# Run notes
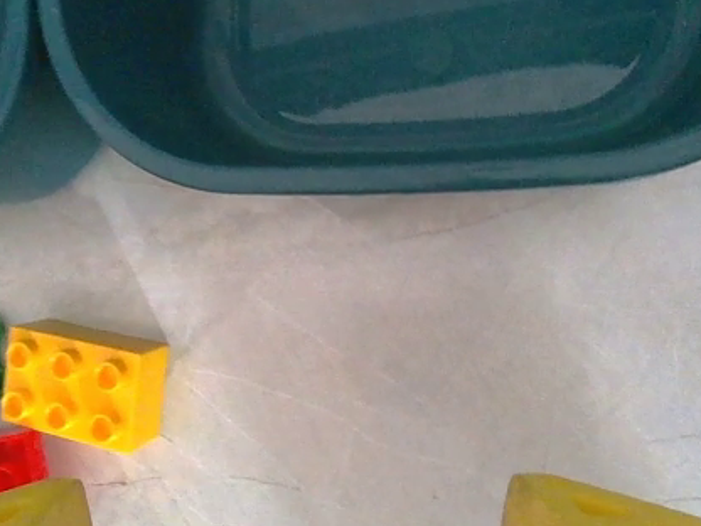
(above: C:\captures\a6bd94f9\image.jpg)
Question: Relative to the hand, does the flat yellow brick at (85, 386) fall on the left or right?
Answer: Left, as far as I can tell.

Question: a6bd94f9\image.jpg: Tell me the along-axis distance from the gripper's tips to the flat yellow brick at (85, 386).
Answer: Roughly 9.6cm.

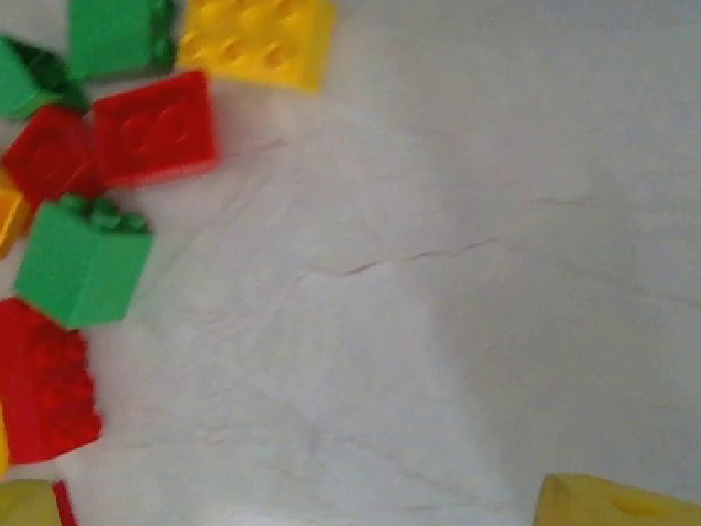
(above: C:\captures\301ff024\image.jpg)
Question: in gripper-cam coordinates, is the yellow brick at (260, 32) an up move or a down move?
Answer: Up, toward the yellow brick at (260, 32).

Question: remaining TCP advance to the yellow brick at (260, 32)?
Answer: 16.0cm more.

